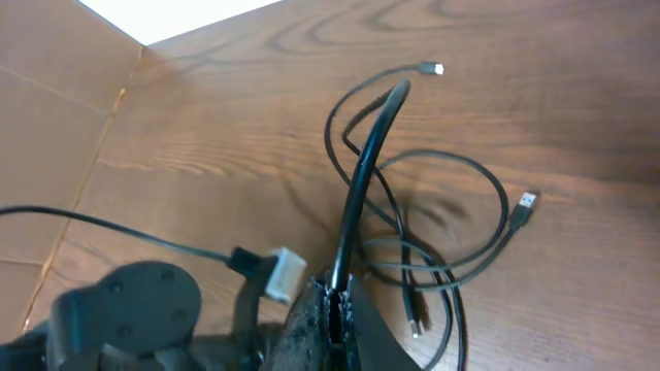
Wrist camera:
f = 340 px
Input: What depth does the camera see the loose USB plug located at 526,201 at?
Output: The loose USB plug located at 526,201 sits about 11.8 inches away.
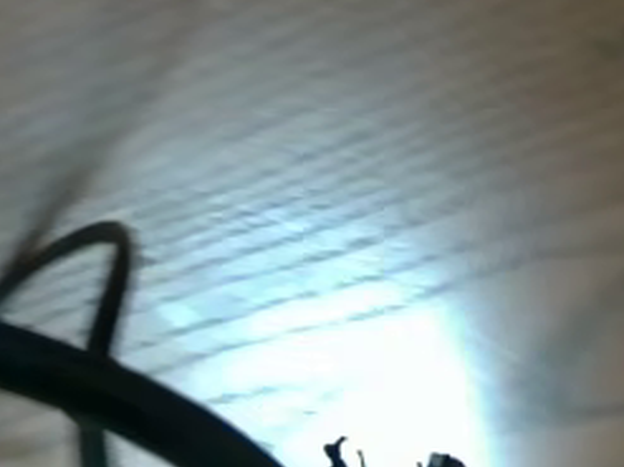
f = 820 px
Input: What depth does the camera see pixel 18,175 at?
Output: Pixel 18,175 sits about 7.6 inches away.
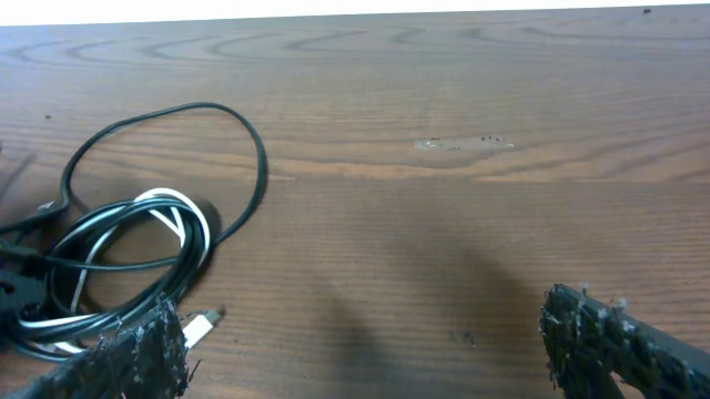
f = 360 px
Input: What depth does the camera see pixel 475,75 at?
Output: Pixel 475,75 sits about 15.3 inches away.
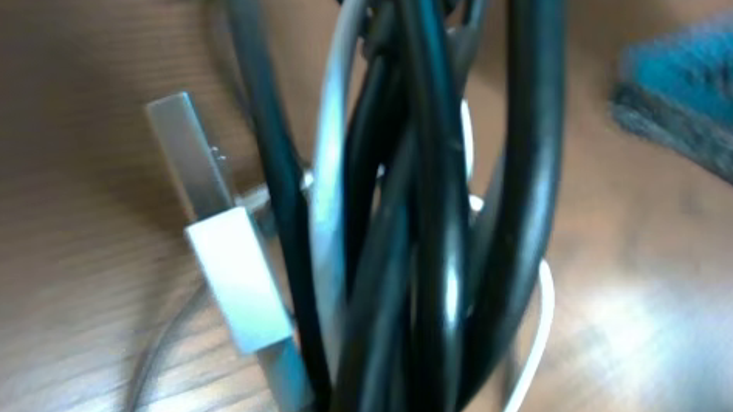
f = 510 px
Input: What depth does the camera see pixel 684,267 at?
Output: Pixel 684,267 sits about 14.6 inches away.
